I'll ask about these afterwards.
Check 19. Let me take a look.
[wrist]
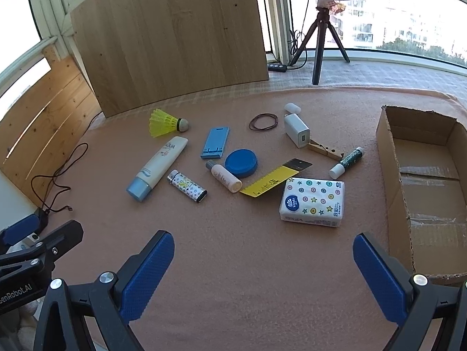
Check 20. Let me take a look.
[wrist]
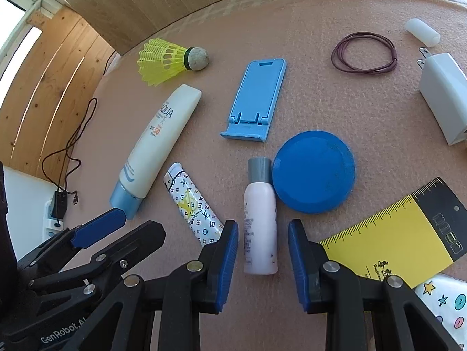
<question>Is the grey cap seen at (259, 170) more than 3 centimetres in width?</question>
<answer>no</answer>
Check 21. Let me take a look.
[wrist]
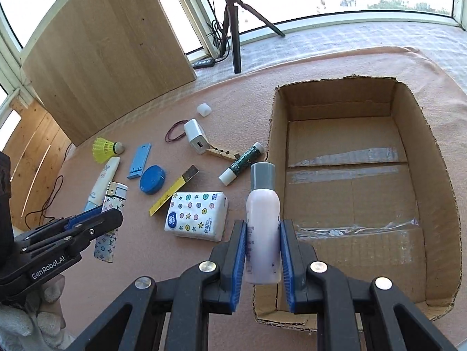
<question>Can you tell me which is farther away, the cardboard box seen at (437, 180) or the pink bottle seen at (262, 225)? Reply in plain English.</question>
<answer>The cardboard box is further away.</answer>
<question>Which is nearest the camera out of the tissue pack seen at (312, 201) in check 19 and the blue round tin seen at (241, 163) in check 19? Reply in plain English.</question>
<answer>The tissue pack is closer.</answer>
